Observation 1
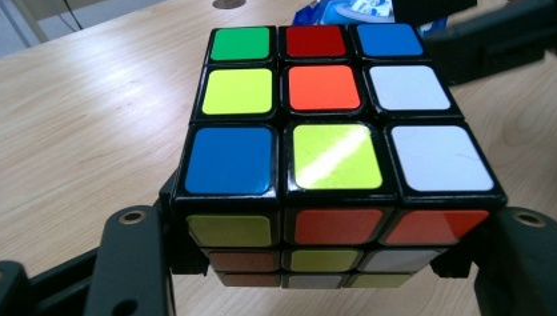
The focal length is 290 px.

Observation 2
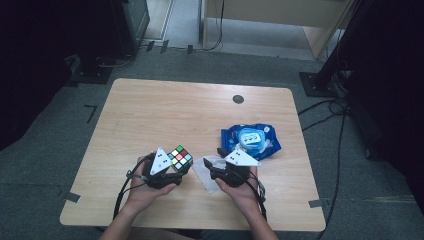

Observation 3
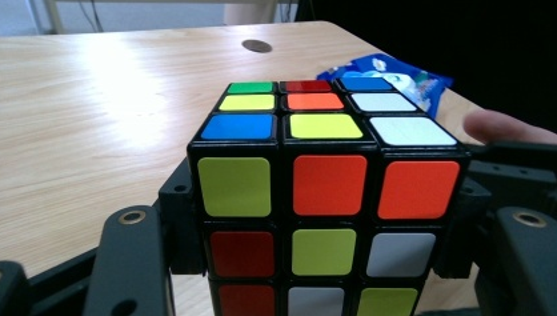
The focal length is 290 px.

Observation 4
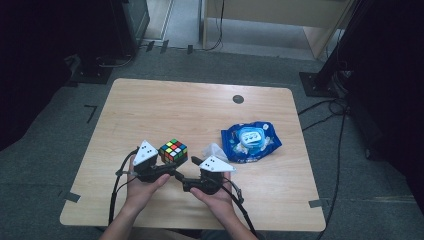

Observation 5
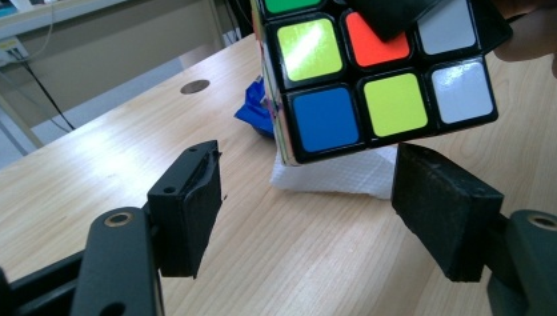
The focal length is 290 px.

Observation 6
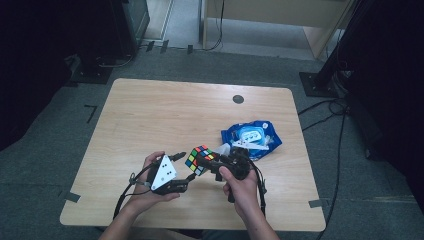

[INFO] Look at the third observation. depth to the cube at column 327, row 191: 6.5cm
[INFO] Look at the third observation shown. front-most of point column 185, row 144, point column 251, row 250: Point column 251, row 250
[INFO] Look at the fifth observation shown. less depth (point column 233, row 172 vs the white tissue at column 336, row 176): The white tissue at column 336, row 176
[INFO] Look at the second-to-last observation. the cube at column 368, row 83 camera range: 9.1cm
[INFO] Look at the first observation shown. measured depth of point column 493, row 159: 21.2cm
